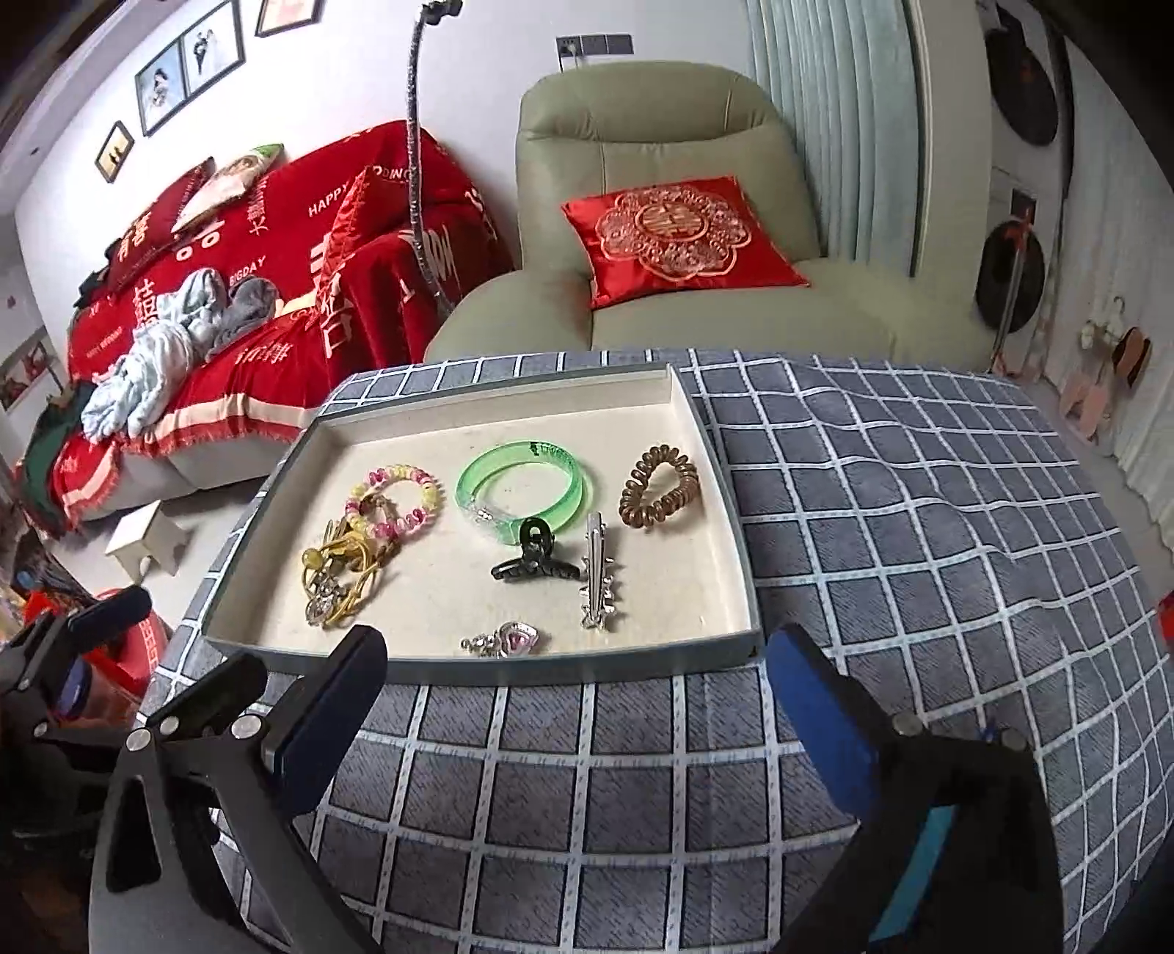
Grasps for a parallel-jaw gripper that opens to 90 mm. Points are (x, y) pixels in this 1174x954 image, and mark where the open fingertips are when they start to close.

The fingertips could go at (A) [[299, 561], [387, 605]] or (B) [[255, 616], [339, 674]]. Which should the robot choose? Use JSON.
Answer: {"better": "A", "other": "misses"}

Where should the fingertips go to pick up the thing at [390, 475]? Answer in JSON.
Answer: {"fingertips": [[333, 512], [424, 540]]}

